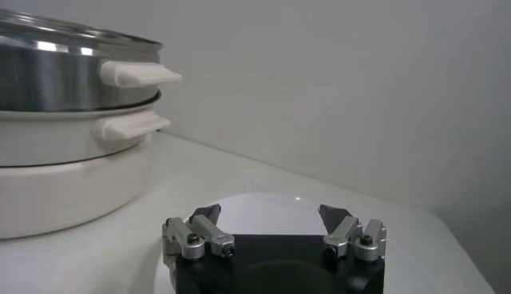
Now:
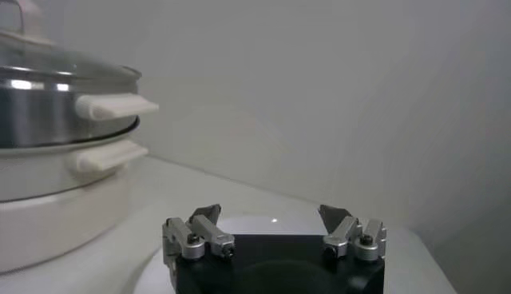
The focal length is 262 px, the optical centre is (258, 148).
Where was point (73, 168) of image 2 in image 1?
[98, 135]
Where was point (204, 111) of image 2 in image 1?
[225, 87]
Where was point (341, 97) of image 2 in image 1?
[370, 74]
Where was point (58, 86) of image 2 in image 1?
[83, 50]
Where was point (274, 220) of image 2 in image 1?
[297, 198]
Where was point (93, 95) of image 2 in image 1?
[118, 61]
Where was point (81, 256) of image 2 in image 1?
[106, 225]
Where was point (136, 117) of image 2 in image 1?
[158, 89]
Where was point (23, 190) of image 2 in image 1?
[51, 156]
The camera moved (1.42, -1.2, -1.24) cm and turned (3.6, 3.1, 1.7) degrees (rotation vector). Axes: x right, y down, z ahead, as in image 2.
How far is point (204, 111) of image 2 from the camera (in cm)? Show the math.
Same point in image 1: (225, 87)
Lens distortion: small
Corrected for the turn = (225, 87) rotated by (-3.6, -3.1, -1.7) degrees = (209, 105)
Disparity in y = 105 − 111 = -6 px, too small to triangulate
Depth ≈ 59.4 cm
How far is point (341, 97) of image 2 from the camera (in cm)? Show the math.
Same point in image 1: (370, 74)
Lens distortion: small
Corrected for the turn = (370, 74) rotated by (-3.6, -3.1, -1.7) degrees = (350, 90)
Disparity in x = 350 − 341 = 9 px, too small to triangulate
Depth ≈ 51.9 cm
